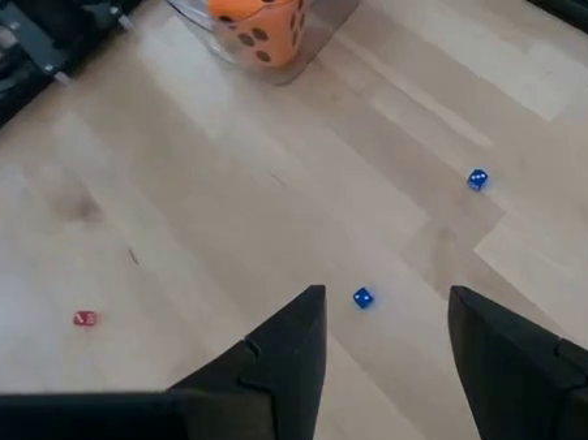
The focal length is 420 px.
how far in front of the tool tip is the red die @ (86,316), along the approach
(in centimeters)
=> about 27.2 cm
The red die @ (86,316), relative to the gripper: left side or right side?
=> left
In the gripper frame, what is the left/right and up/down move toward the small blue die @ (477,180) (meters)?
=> right: 0.101 m / down: 0.033 m
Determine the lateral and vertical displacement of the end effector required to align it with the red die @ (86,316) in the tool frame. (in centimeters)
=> left: 28.1 cm / down: 17.4 cm
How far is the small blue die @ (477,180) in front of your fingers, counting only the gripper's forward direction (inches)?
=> about 10.9 in
